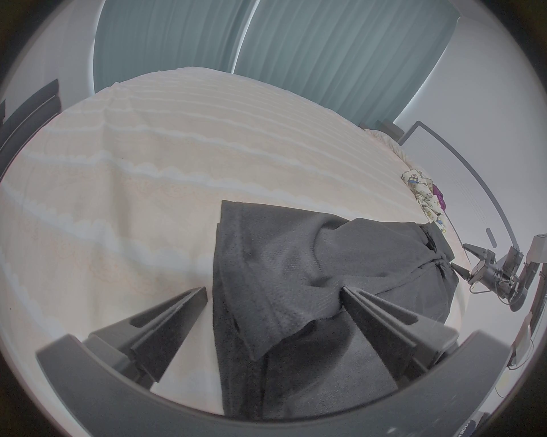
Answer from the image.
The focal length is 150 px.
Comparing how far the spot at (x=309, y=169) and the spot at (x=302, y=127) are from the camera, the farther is the spot at (x=302, y=127).
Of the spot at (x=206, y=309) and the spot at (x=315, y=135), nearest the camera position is the spot at (x=206, y=309).
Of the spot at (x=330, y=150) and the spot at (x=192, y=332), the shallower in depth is the spot at (x=192, y=332).
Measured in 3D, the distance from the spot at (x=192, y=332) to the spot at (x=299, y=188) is 16.9 cm.
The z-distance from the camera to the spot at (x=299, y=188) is 17.6 cm.
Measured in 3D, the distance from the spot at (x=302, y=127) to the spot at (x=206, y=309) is 40.6 cm.
